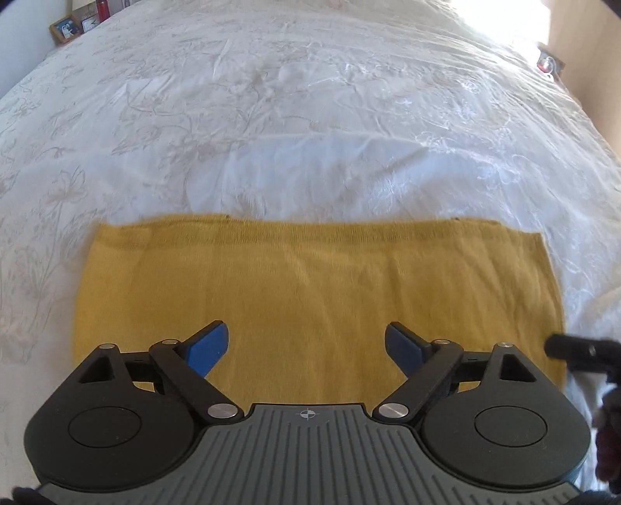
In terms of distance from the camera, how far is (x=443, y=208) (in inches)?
9.48

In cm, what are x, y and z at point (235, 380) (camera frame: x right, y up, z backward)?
(-4.4, -7.1, -15.7)

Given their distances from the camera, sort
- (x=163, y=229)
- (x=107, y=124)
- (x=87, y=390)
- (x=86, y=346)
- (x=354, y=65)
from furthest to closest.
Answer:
(x=354, y=65) → (x=107, y=124) → (x=163, y=229) → (x=86, y=346) → (x=87, y=390)

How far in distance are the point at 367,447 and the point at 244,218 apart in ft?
0.636

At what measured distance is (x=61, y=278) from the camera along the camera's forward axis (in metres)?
0.176

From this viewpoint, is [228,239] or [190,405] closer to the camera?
[190,405]

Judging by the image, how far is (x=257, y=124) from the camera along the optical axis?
276mm

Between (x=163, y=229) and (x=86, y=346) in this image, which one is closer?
(x=86, y=346)

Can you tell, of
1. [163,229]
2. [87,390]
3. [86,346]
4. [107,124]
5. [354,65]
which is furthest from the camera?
[354,65]

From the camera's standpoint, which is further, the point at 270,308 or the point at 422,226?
the point at 422,226

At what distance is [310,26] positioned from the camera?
0.500m

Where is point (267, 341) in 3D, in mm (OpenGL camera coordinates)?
(-25, -50, -171)

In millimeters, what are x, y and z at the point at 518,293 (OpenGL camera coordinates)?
(182, -28, -199)

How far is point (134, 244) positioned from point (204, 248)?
6.1 centimetres

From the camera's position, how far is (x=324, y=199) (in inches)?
9.22

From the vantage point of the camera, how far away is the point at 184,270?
7.40 inches

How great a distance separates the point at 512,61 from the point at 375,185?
948 mm

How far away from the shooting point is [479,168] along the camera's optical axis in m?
0.276

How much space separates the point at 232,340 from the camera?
169 millimetres

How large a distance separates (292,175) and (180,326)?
154 millimetres

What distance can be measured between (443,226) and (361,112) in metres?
0.175

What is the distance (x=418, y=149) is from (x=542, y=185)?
0.204 metres

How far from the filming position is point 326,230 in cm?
21.5
